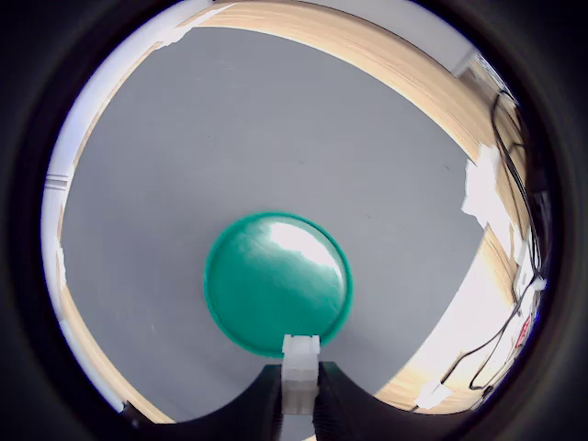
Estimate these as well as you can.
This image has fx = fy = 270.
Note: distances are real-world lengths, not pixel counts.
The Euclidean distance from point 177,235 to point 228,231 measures 39 mm.
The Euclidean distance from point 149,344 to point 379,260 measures 185 mm.
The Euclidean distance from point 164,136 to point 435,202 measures 193 mm.
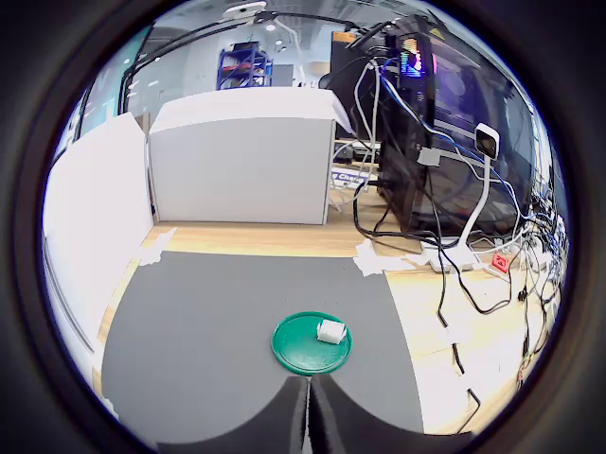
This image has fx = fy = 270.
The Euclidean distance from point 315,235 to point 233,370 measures 275 mm.
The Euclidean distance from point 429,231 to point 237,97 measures 417 mm.
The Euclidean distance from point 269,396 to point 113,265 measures 309 mm.
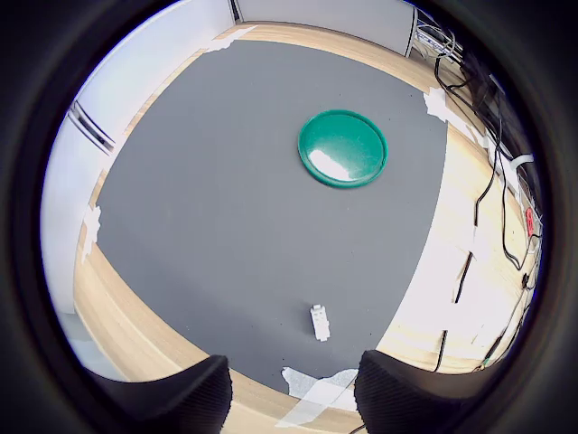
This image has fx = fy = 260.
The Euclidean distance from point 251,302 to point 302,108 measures 195 mm.
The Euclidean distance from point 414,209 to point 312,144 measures 113 mm.
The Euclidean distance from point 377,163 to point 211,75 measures 248 mm.
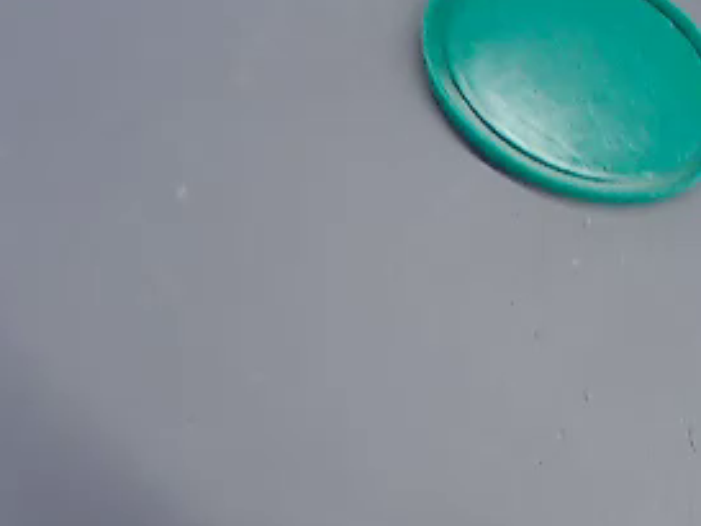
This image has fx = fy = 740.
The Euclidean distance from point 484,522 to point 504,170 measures 78 mm.
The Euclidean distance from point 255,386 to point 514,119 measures 85 mm.
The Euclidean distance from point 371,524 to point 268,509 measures 21 mm.
